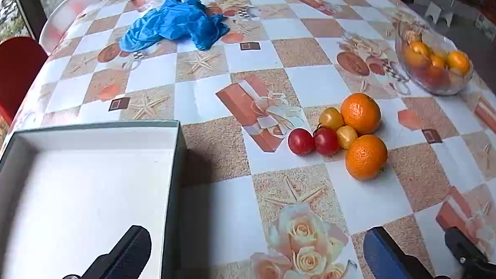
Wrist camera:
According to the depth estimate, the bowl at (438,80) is 10 inches from the camera.
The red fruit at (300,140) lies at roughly 8 inches from the camera.
